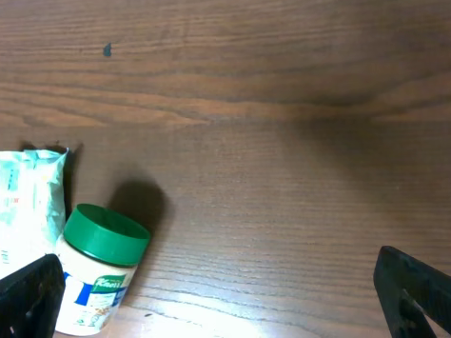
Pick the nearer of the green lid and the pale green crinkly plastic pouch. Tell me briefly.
Should be the green lid.
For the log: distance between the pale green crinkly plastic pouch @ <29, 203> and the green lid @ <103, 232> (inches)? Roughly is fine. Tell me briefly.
About 4 inches apart.
